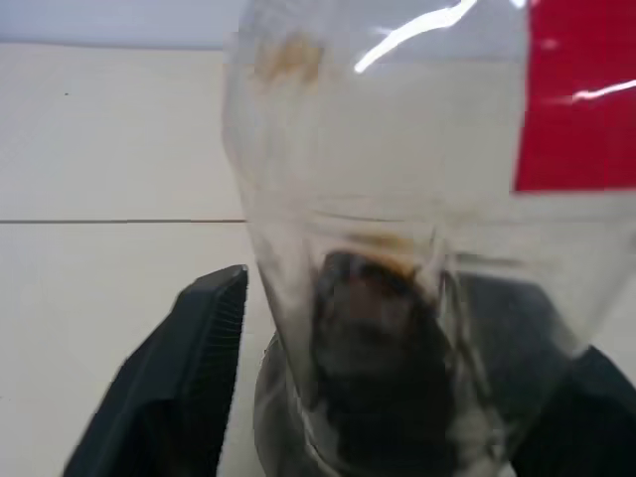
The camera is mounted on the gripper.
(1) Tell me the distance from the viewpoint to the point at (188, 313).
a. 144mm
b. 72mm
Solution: b
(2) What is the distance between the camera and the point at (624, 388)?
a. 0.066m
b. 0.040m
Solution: a
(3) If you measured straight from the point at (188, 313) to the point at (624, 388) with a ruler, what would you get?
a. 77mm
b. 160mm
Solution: a
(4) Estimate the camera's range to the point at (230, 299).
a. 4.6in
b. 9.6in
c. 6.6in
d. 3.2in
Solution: d
